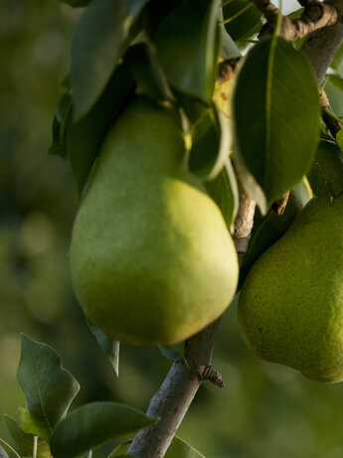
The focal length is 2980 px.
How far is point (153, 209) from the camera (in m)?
1.27
